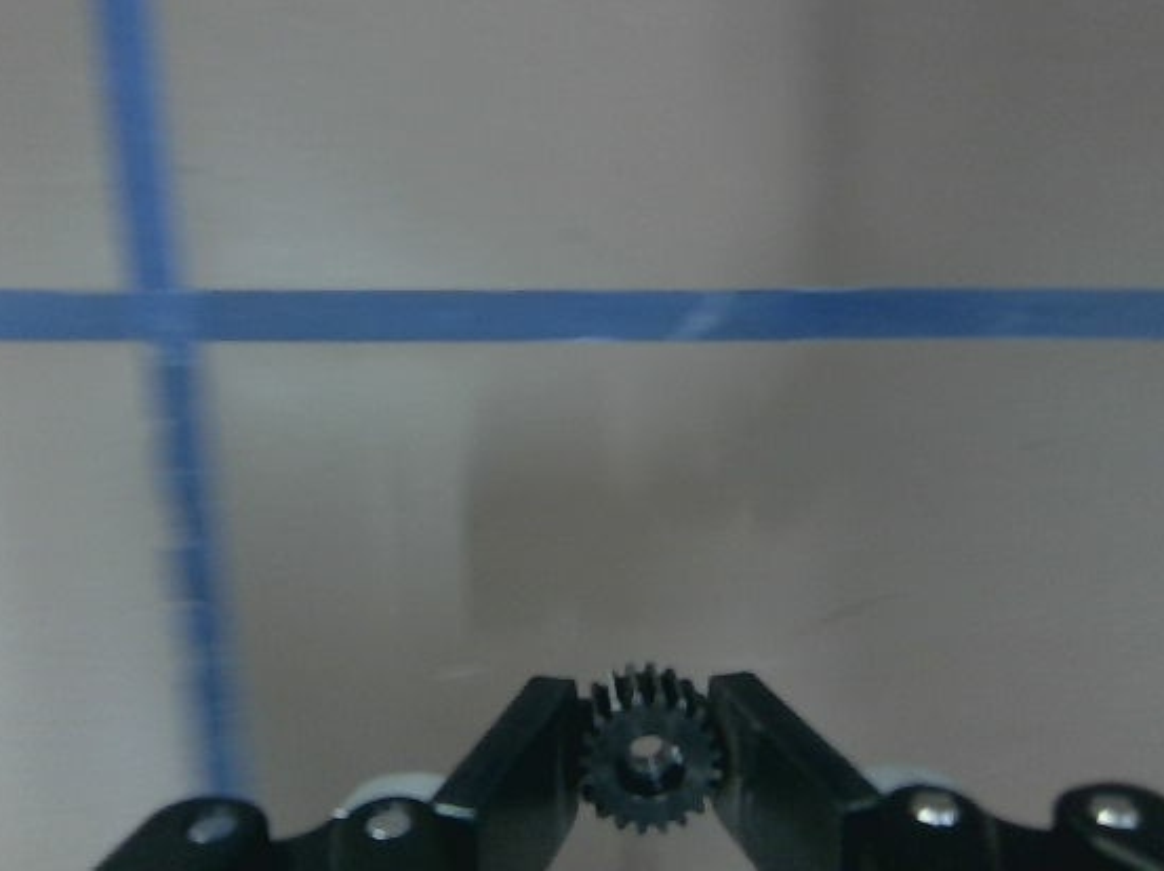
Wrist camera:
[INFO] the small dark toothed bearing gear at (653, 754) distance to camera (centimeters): 13
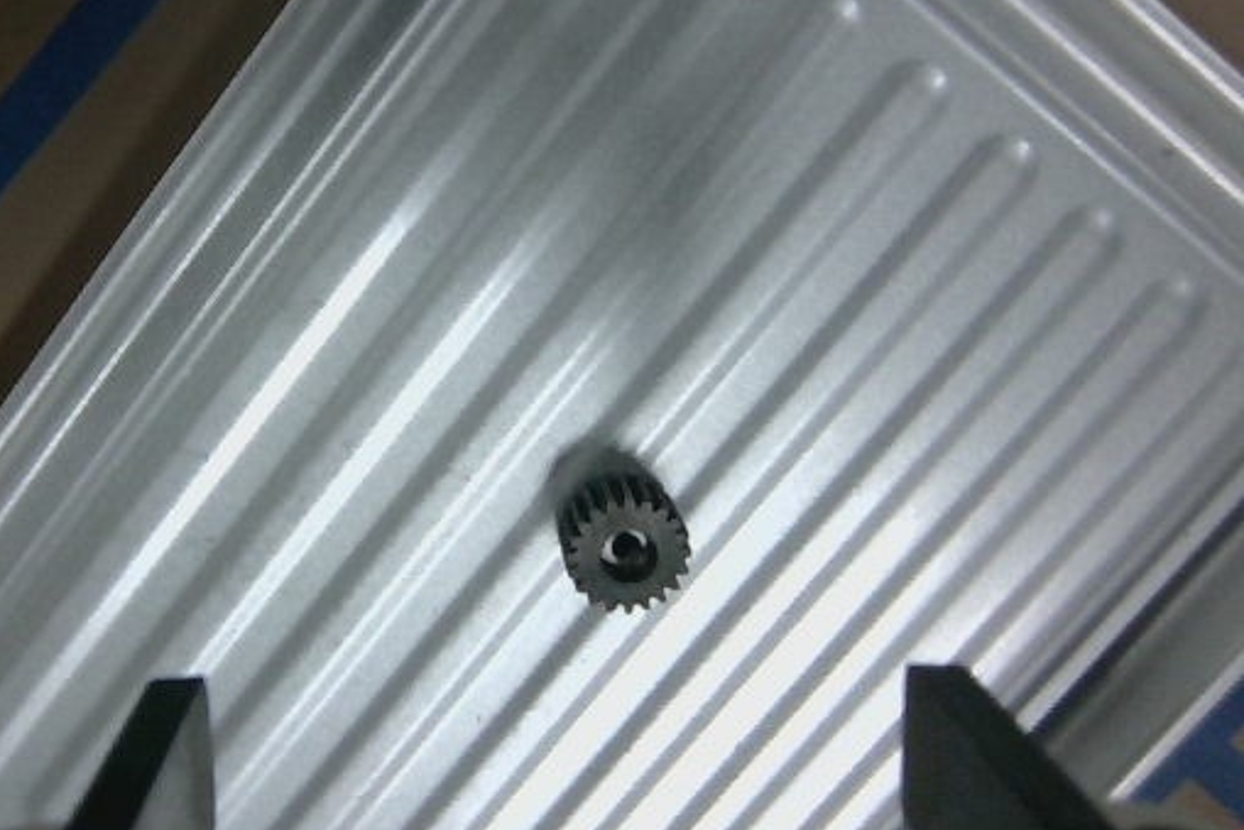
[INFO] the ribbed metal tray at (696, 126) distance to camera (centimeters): 19
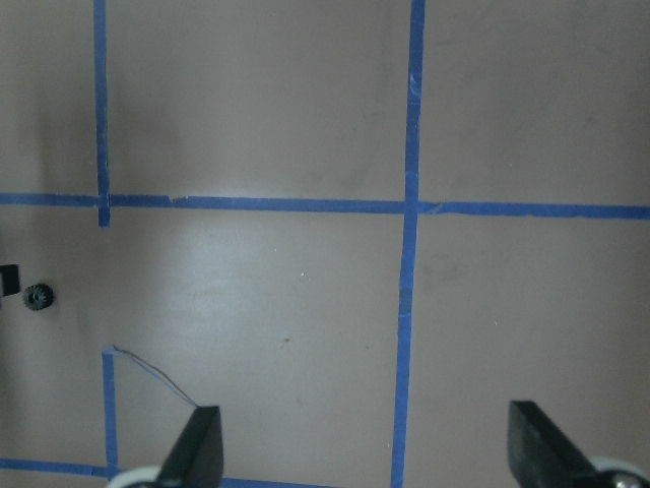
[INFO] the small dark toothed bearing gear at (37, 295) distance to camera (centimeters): 40
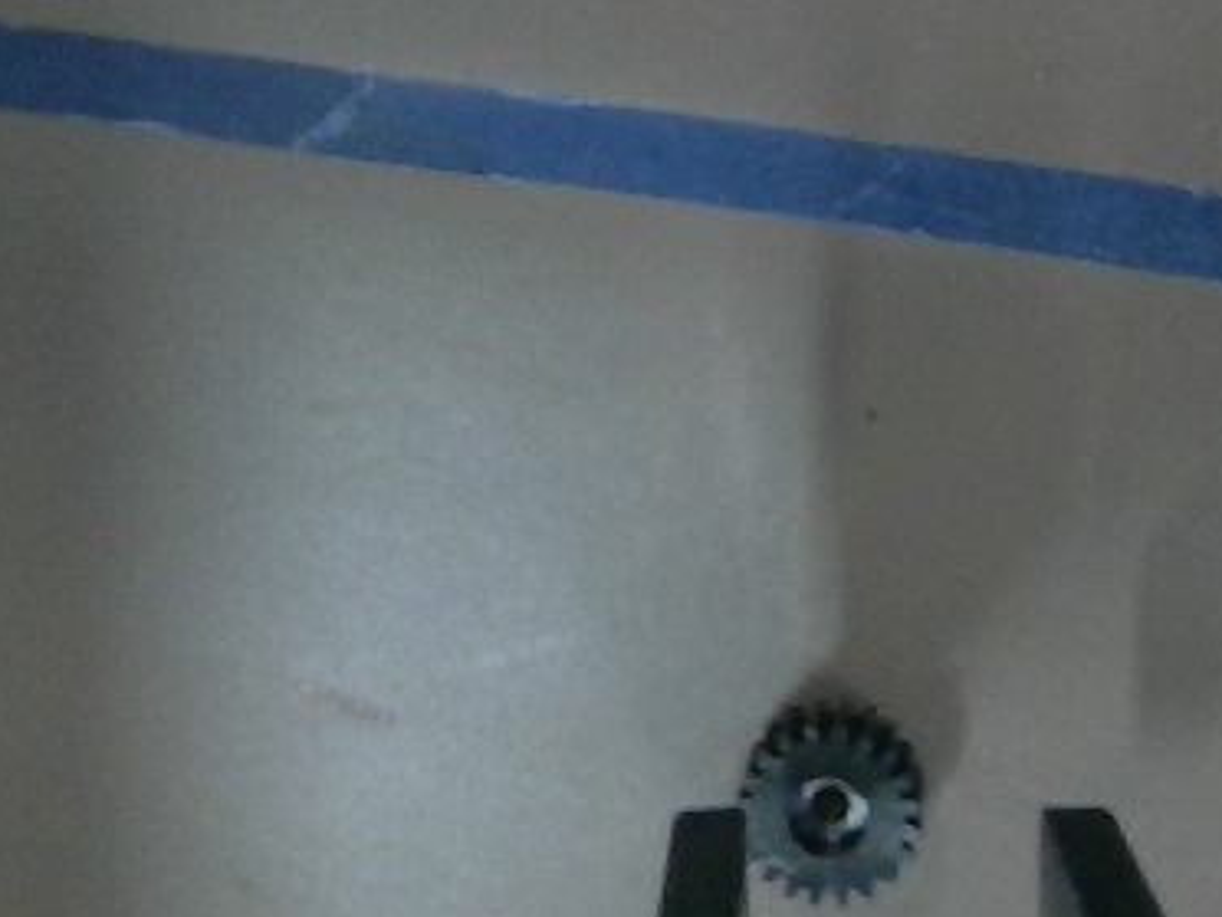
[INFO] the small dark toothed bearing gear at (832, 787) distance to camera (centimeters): 19
